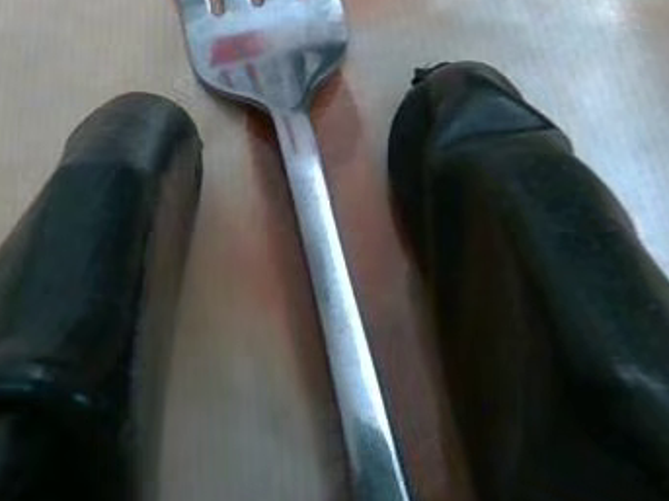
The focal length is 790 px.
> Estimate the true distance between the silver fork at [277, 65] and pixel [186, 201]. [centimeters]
2.7 centimeters
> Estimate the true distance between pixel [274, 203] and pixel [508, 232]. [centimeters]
4.2 centimeters
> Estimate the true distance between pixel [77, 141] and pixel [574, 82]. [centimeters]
6.8 centimeters
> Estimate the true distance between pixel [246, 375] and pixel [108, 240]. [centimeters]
3.2 centimeters
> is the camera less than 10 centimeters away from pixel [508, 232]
Yes
